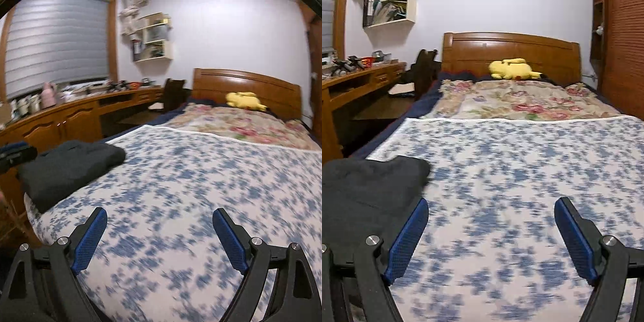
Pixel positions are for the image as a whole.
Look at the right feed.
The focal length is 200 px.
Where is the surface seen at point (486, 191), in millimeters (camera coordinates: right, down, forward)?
(7, 68, 445)

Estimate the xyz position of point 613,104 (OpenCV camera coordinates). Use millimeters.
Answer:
(991, -417, 1243)

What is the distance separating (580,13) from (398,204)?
2.324 m

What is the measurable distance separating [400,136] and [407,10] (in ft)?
4.885

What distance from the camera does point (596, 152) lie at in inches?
24.40

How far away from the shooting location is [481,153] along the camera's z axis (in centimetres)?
59.9

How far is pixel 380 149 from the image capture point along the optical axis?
596 millimetres

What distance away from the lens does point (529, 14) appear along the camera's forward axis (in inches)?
61.03

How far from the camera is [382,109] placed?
1227 mm

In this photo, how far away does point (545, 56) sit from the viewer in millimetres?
1683

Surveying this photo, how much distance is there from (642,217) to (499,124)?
0.629 m

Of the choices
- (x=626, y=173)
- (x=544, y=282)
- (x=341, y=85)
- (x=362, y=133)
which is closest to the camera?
(x=544, y=282)

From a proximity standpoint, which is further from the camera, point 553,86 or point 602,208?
point 553,86

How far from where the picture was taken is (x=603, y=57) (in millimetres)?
1381

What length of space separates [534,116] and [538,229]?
694 mm

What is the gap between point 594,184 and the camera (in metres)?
0.461

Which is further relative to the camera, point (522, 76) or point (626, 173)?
point (522, 76)

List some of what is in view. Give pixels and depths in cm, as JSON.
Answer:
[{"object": "blue-flowered cover", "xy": [512, 178], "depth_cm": 49.0}, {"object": "yellow plush toy", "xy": [512, 68], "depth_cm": 158.6}, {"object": "rose-patterned quilt", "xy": [522, 101], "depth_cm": 120.9}, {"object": "folded dark grey garment", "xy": [344, 194], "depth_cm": 30.0}]
